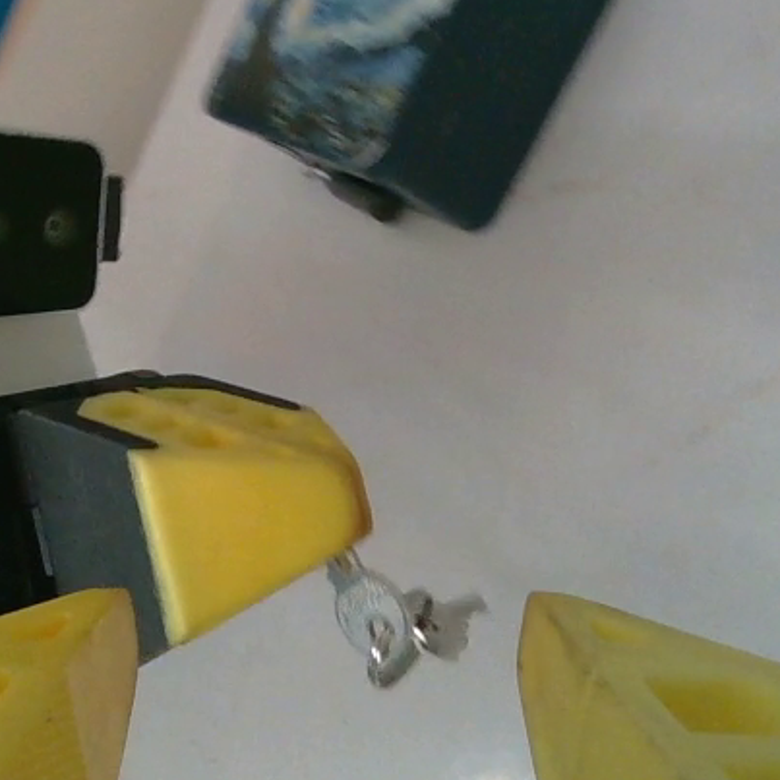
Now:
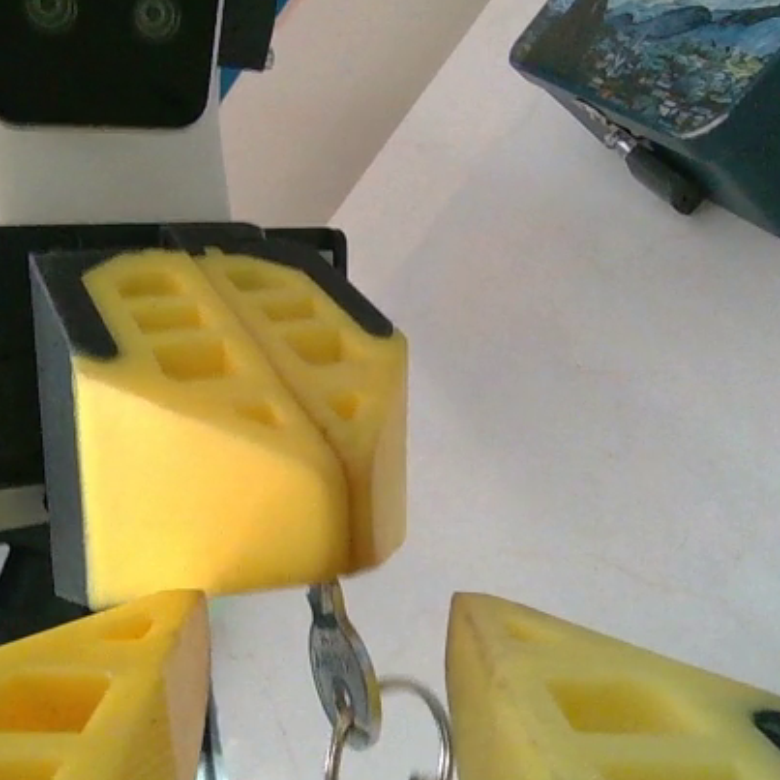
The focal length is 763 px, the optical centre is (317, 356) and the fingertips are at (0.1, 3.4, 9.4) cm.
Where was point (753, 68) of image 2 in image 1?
[397, 98]
